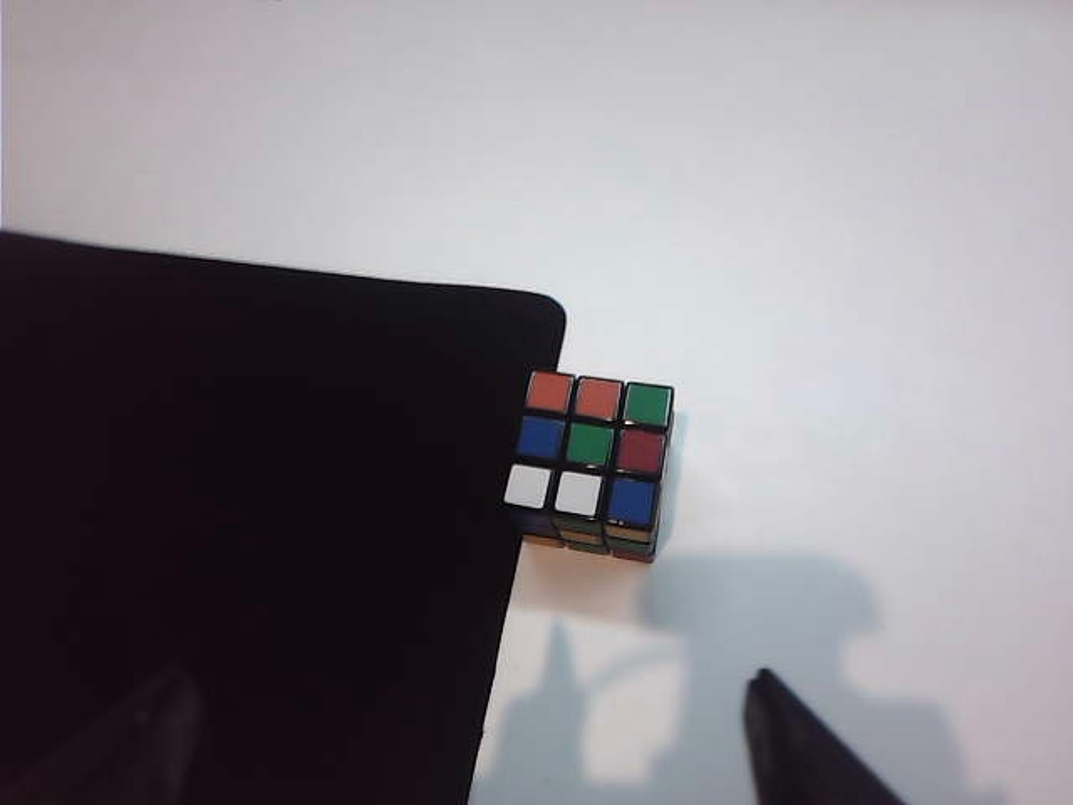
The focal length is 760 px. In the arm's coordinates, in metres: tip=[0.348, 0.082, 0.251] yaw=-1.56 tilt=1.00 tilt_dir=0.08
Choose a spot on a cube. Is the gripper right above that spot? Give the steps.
Cube: at (590, 458)
Going straight down, the gripper lands at: (587, 744)
Offset right in the image ≈ 0.005 m
Offset up in the image ≈ 0.095 m
Image right, in the arm's axes = (cos(yaw), sin(yaw)) = (cos(-1.56), sin(-1.56)) = (0.011, -1.000)
Image up, in the arm's axes = (-sin(yaw), cos(yaw)) = (1.000, 0.011)
Move = offset right * image right + offset up * image up = 0.005 * (0.011, -1.000) + 0.095 * (1.000, 0.011) = (0.095, -0.004) m
Goal = tip + move = (0.348, 0.082) + (0.095, -0.004) = (0.443, 0.078) m
Length of the move = sqrt(0.095^2 + (-0.004)^2) = 0.095 m
Lined up (within 0.02 m)? 0.095 >= 0.02, so no
